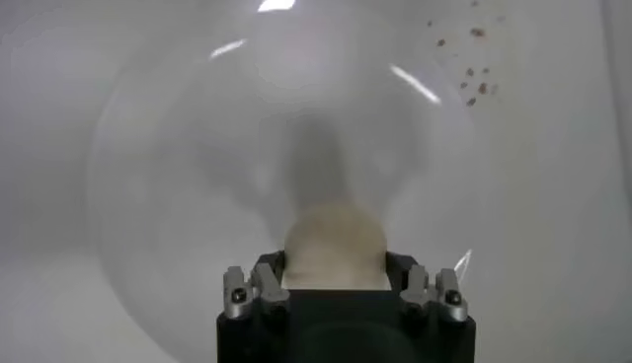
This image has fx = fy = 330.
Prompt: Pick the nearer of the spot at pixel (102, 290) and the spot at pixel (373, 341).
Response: spot at pixel (373, 341)

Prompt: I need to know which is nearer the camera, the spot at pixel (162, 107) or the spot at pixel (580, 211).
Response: spot at pixel (162, 107)

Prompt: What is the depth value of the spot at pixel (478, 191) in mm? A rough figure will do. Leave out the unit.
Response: 296

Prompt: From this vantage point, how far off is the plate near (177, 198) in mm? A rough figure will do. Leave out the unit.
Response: 254

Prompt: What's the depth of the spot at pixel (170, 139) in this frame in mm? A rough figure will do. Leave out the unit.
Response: 255

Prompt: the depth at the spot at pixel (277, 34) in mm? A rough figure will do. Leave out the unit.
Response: 270

